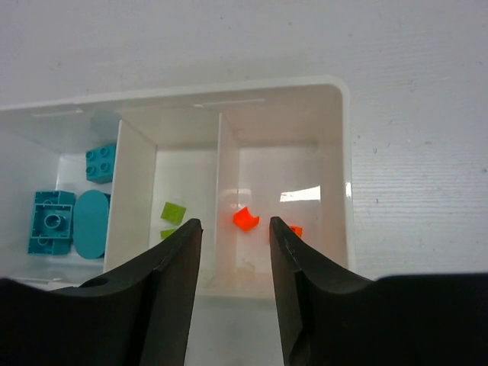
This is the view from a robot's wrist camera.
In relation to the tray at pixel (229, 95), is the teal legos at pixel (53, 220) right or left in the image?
left
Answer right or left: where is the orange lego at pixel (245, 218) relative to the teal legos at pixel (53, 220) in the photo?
right
